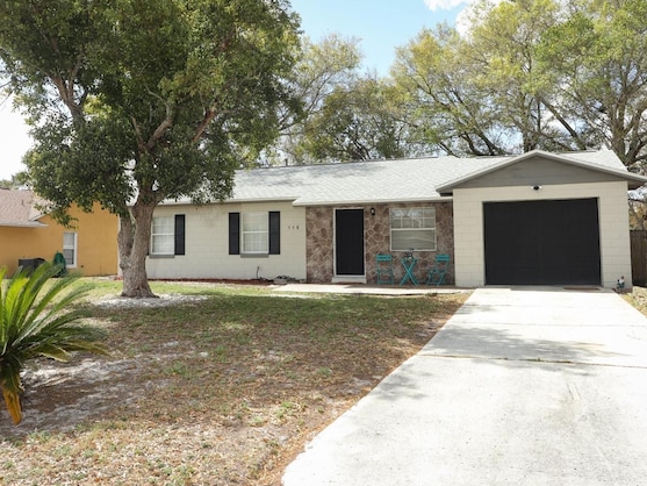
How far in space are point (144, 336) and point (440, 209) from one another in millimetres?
9816

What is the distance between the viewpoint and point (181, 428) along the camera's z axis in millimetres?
3558

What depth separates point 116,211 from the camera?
9366mm

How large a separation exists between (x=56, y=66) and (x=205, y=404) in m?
8.25

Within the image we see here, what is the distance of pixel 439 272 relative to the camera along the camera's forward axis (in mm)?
13914

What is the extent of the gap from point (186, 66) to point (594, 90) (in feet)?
64.4

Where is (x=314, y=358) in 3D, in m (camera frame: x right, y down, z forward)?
(-0.11, 1.39, 5.63)

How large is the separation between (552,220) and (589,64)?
38.8ft

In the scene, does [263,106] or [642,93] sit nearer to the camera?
[263,106]

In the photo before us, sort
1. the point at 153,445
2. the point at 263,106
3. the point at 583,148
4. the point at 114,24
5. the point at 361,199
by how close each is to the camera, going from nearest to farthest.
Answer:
the point at 153,445
the point at 114,24
the point at 263,106
the point at 361,199
the point at 583,148

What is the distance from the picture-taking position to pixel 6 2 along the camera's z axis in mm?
7876

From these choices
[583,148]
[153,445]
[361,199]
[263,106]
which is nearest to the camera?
[153,445]

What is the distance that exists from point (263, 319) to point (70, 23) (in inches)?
262

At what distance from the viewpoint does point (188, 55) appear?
8.32 meters

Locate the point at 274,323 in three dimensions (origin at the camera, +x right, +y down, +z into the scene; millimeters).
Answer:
(-818, 1354, 7844)

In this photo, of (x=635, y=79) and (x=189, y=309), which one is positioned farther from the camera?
(x=635, y=79)

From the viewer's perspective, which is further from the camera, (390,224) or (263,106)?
(390,224)

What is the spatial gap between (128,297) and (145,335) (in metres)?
4.00

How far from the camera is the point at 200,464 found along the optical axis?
9.86 ft

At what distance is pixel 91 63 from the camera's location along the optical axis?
894 cm

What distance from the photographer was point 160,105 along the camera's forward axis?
9.50m

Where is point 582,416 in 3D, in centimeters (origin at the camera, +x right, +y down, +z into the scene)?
(207, 139, 376)

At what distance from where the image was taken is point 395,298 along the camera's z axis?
11143 mm
